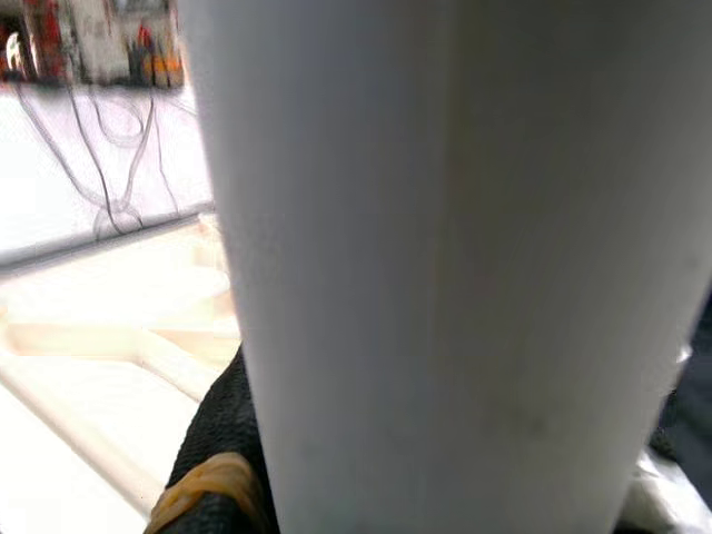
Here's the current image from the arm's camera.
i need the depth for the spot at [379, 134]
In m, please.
~0.042m

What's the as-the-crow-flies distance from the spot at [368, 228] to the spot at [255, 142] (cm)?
~1.5cm

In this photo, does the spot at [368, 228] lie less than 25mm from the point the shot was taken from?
no

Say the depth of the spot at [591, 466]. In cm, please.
~5.8cm

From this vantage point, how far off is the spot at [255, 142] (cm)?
~4.7cm

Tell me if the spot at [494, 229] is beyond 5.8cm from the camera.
no

